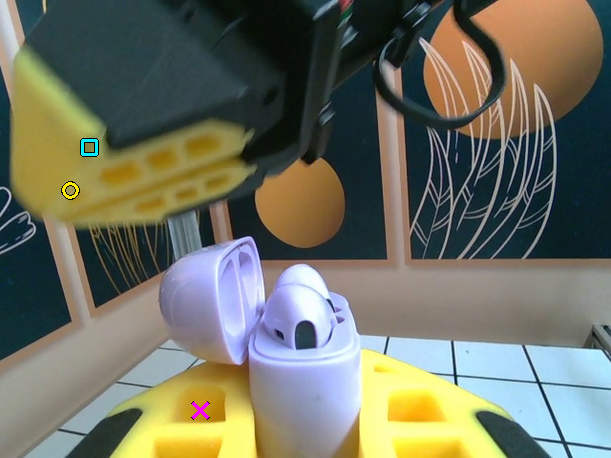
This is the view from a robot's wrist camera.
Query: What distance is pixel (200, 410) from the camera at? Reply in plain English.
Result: The camera sees pixel (200, 410) at a depth of 6.8 centimetres.
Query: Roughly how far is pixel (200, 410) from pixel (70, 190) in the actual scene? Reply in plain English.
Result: The real-world distance between pixel (200, 410) and pixel (70, 190) is approximately 6.5 centimetres.
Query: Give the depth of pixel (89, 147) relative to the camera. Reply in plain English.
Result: Pixel (89, 147) has a depth from the camera of 8.5 centimetres.
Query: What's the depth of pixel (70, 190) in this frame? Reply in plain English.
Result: The depth at pixel (70, 190) is 9.5 centimetres.
